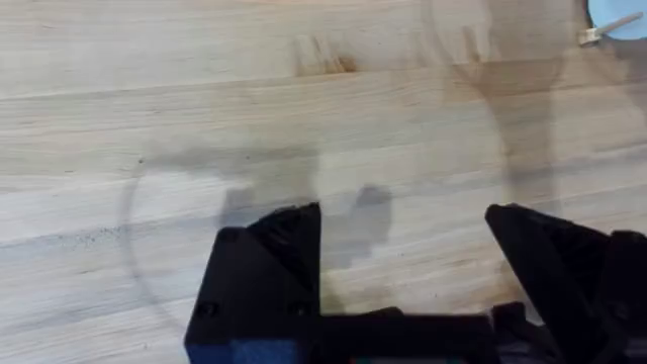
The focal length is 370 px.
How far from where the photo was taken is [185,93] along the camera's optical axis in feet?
1.29

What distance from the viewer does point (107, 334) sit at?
38.6cm

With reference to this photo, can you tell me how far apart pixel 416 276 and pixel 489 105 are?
23.8 centimetres

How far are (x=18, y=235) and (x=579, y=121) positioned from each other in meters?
0.68

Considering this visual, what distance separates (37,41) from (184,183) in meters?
0.20

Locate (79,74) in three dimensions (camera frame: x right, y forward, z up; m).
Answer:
(-0.244, 0.372, 0.113)

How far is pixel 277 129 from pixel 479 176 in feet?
0.87

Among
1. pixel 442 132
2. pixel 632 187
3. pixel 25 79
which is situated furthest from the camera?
pixel 632 187

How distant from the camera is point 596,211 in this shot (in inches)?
20.27

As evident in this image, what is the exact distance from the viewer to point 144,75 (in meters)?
0.39

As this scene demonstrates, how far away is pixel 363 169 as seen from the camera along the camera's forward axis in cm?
43.9

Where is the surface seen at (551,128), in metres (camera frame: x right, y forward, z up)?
(0.310, 0.494, 0.076)

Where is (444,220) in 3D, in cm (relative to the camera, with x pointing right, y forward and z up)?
(15.6, 46.5, -4.4)

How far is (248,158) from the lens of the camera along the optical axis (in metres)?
0.41

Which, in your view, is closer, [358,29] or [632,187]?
[358,29]

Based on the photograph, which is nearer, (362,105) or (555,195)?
(362,105)

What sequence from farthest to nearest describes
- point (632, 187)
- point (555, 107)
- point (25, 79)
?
point (632, 187), point (555, 107), point (25, 79)

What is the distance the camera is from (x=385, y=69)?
441 mm

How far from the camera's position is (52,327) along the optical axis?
37.4 cm

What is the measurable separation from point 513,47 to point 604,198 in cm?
25.1

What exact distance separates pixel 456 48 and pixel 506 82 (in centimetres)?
8.3

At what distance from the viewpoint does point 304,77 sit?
1.381 ft

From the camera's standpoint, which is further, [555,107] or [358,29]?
[555,107]
